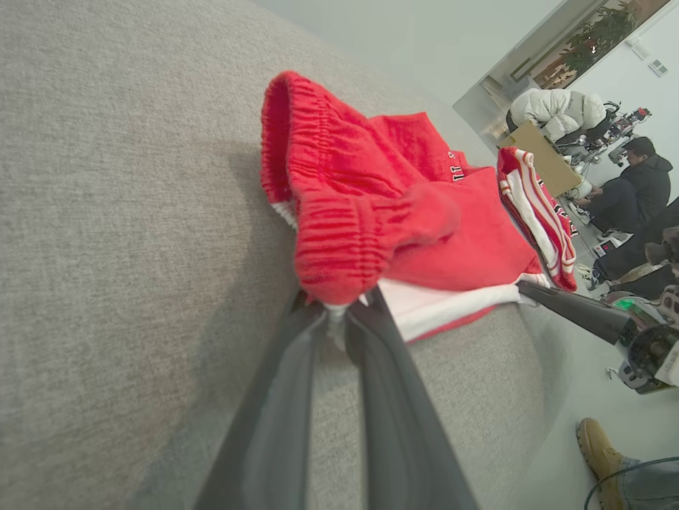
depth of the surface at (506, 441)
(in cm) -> About 22.4 cm.
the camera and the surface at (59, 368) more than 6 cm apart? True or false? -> True.
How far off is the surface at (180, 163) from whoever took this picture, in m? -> About 0.147 m.
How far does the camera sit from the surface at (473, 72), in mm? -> About 1109 mm.
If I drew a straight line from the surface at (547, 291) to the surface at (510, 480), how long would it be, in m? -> About 0.151 m.
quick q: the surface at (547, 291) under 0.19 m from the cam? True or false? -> False.
